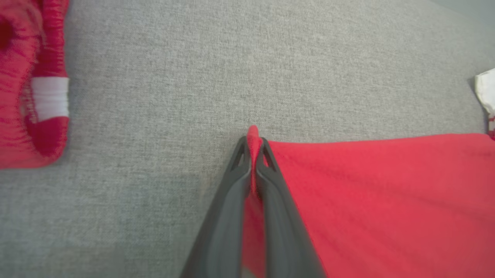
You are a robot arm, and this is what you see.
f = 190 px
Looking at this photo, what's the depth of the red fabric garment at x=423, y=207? 128 mm
